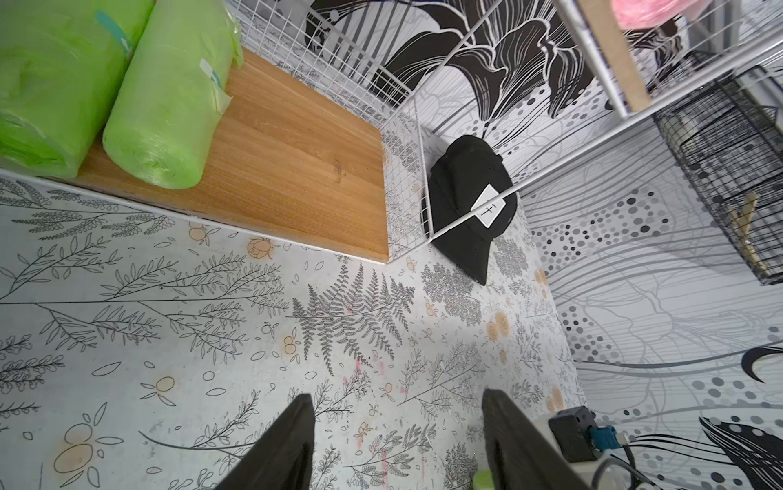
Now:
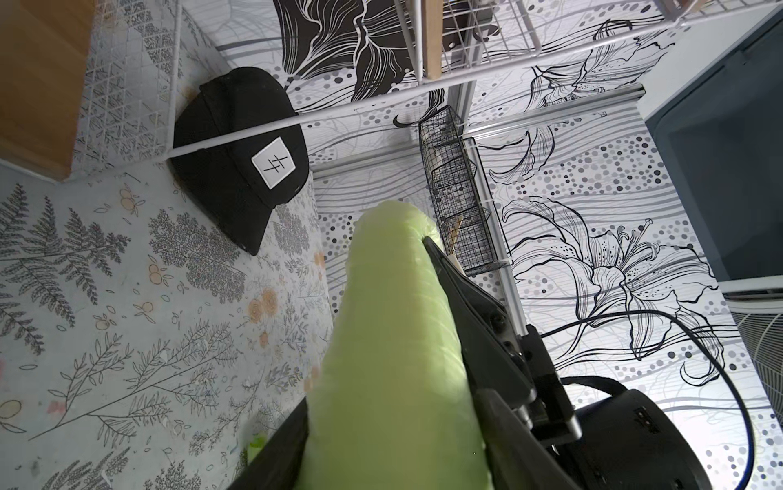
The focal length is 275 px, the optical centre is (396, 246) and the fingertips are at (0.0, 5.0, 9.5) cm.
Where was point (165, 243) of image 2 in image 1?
[430, 287]
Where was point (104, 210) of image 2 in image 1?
[402, 273]
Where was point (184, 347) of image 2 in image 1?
[452, 360]
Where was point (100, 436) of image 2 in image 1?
[422, 412]
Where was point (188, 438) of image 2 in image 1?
[464, 427]
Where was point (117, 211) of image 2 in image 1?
[407, 272]
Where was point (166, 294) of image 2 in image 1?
[436, 322]
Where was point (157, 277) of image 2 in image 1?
[430, 311]
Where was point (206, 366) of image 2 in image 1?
[466, 375]
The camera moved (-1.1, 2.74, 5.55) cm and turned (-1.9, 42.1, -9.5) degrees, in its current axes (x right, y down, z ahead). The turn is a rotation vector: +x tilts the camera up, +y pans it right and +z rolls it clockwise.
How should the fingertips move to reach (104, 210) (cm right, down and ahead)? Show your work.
In image 1: (402, 273)
Lens distortion: small
Without the rotation = (402, 273) rotated by (1.9, -42.1, 9.5) degrees = (154, 250)
Parallax in x = 154 - 104 = 50 px
Pixels from centre = 154 - 396 = -242 px
Depth = (focal length * move right - pixels from centre * move ahead) / parallax = (275 * (-1.1) - (-242) * 5.55) / 50 = (-302.5 - (-1343.1)) / 50 = 1040.6 / 50 = 20.8 cm
Right of the camera ~ -22.2 cm
Down from the camera ~ -2.6 cm
From the fingertips = (right, down, depth) - fingertips = (-22.2, -2.6, 20.8) - (0.0, 5.0, 9.5) = (-22.2, -7.6, 11.3) cm
Would closing now pinch that exact spot? no
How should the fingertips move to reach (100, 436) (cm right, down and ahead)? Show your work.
In image 1: (422, 412)
Lens distortion: small, but non-square pixels can throw off triangulation
Depth ~ 17.5 cm
Right of the camera ~ -19.0 cm
Down from the camera ~ 11.3 cm
From the fingertips = (right, down, depth) - fingertips = (-19.0, 11.3, 17.5) - (0.0, 5.0, 9.5) = (-19.0, 6.3, 8.0) cm
Would closing now pinch that exact spot? no
